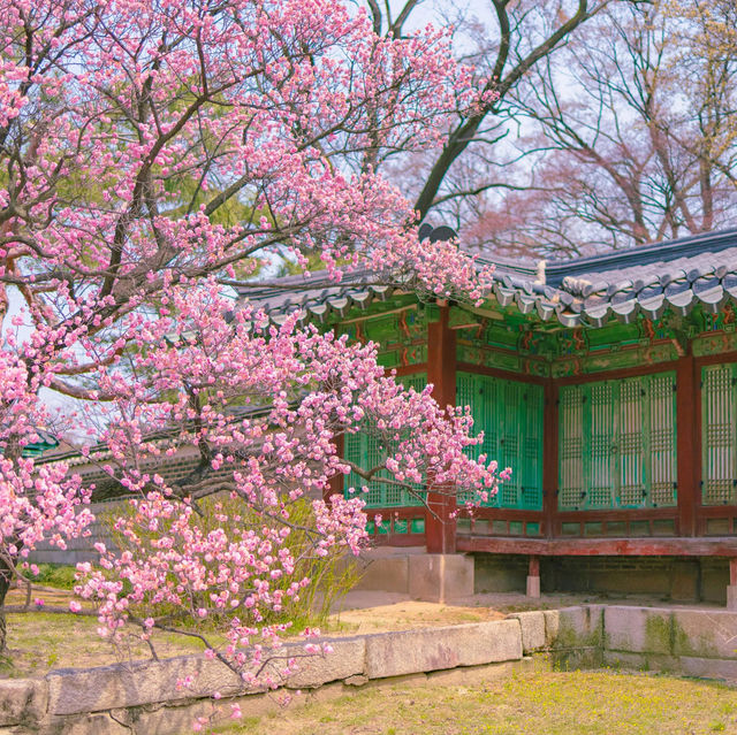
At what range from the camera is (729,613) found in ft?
26.0

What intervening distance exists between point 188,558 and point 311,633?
886 mm

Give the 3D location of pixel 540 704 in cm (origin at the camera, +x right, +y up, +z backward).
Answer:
(122, -239, -690)

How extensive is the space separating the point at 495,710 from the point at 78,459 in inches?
475

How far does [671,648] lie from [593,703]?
157 cm

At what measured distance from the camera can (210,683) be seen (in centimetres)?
602

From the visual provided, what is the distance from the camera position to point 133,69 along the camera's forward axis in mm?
7227

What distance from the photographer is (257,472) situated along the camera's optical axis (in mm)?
5898

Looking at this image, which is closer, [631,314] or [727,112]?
[631,314]

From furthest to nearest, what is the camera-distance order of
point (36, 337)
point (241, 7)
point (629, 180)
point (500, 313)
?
point (629, 180) > point (500, 313) > point (241, 7) > point (36, 337)

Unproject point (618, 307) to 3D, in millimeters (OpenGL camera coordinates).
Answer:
(2511, 600, -9750)

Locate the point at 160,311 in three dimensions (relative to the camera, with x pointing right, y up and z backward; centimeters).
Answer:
(-140, 38, -655)

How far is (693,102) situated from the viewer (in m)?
19.5

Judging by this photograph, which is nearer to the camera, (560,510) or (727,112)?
(560,510)

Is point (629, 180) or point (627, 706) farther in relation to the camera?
point (629, 180)

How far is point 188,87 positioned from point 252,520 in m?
3.61

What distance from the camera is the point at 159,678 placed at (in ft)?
18.9

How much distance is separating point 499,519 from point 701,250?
4.12 meters

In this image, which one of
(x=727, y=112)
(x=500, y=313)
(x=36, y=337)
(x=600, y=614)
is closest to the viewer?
(x=36, y=337)

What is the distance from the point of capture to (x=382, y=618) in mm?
8781

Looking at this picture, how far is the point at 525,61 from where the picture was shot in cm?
2125

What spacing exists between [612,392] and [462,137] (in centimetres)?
1203

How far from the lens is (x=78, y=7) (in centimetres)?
664
